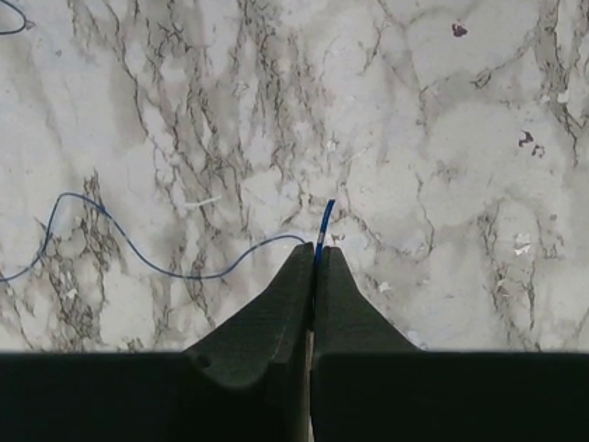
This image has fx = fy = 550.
So how far away from us is the surface at (269, 178) in this picture? Answer in inches. Round it. Return JSON.
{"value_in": 14}

camera to the surface at (100, 56) distance pls
Answer in inches. Round it. Return JSON.
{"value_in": 14}

distance camera the surface at (302, 62)
Answer in inches. Round it. Return JSON.
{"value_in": 14}

how far behind the surface at (268, 80), depth-wise, is the surface at (80, 350)? Answer in inches. Round it. Return JSON.
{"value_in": 3}

What depth would a depth sensor at the camera report for the surface at (146, 190)? Answer in inches. Round it. Return JSON.
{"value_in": 15}

